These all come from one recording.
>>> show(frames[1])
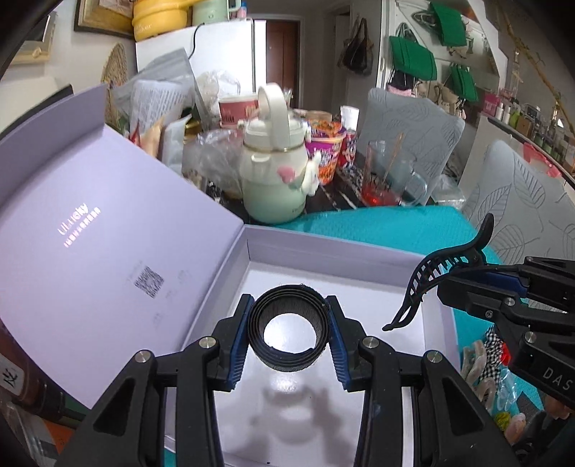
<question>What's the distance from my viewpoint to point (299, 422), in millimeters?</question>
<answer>140</answer>
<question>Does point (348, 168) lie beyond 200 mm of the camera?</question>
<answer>Yes.</answer>
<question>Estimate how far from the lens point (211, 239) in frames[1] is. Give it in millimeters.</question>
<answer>194</answer>
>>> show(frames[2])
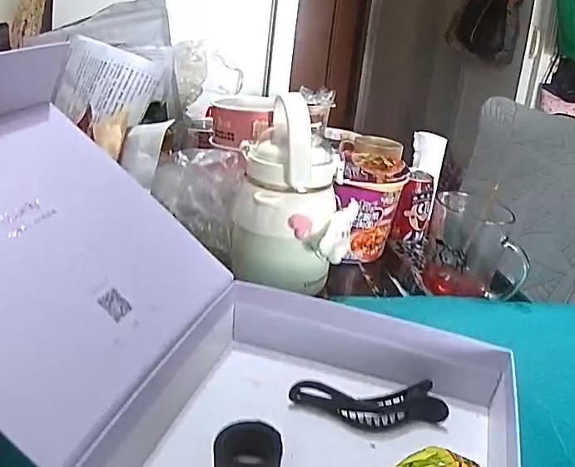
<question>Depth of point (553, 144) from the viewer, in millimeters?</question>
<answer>878</answer>
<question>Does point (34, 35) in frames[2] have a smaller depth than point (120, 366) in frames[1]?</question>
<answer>No.</answer>
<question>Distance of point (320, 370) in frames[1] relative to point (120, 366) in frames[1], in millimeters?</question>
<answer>164</answer>
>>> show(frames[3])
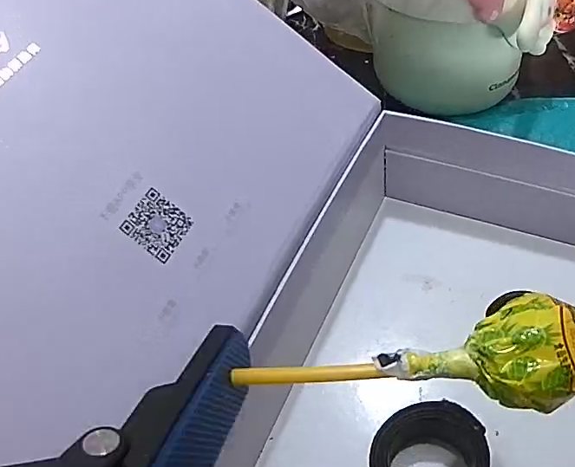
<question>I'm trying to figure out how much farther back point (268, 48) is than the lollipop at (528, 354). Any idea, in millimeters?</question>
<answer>115</answer>
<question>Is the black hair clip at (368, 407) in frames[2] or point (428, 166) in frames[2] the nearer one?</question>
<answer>black hair clip at (368, 407) in frames[2]</answer>
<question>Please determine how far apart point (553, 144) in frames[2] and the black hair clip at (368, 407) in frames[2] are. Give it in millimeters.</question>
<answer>773</answer>
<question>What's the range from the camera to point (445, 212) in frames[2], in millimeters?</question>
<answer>489</answer>
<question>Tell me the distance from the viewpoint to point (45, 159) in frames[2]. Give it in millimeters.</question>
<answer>341</answer>
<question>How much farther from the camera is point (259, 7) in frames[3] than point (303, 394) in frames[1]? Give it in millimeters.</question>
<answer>57</answer>
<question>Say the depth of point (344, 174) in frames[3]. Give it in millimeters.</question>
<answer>208</answer>
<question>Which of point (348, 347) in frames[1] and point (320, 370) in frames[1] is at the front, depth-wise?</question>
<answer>point (348, 347) in frames[1]</answer>
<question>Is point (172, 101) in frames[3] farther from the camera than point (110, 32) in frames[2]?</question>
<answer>No.</answer>
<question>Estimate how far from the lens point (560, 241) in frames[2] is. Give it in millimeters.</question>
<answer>775</answer>
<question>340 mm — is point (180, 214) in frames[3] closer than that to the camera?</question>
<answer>Yes.</answer>
